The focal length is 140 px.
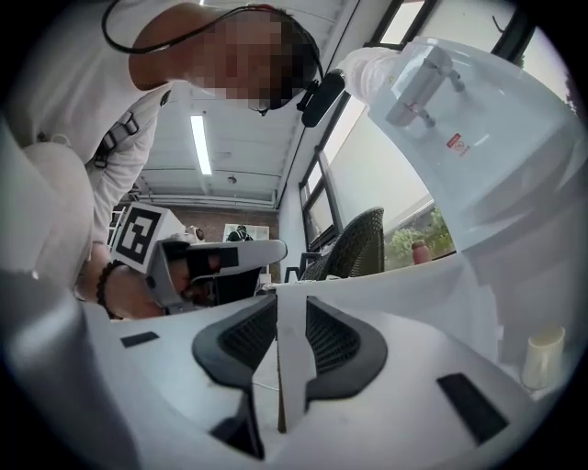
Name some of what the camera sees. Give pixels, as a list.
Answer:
- white water dispenser (478, 137)

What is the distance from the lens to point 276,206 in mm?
3484

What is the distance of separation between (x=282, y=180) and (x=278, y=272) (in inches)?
78.82

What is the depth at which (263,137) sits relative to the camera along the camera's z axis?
83.76 inches

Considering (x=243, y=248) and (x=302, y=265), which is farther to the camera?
(x=302, y=265)

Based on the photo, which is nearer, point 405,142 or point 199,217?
point 405,142

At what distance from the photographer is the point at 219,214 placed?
322.5cm

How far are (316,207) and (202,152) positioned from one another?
2103 mm

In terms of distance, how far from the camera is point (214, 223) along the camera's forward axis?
3.11m

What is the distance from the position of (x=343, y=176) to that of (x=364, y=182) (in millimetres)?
382

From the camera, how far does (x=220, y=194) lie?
3323 mm

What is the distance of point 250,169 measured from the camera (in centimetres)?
274.5

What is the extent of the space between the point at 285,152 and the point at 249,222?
1834mm

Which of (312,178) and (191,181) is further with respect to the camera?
(191,181)

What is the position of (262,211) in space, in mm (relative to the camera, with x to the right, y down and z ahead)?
(-863, -469, 3551)

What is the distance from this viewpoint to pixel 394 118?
239mm

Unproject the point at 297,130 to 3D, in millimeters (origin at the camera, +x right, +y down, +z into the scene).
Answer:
(29, -1539, 1896)

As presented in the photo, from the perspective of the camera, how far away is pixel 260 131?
6.654 ft
